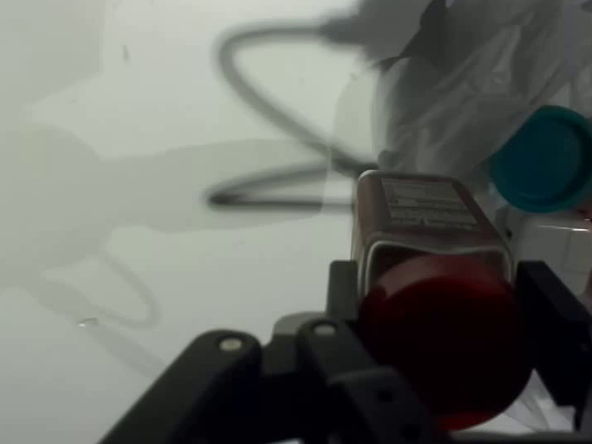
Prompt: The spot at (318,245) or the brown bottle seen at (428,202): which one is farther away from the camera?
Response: the spot at (318,245)

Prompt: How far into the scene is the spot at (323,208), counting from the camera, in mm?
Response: roughly 360 millimetres

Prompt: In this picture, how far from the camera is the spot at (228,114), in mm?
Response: roughly 340 millimetres

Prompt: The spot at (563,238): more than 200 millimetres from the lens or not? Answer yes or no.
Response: yes

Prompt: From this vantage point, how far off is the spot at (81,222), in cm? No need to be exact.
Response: roughly 38 centimetres

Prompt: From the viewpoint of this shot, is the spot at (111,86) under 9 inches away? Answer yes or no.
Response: no

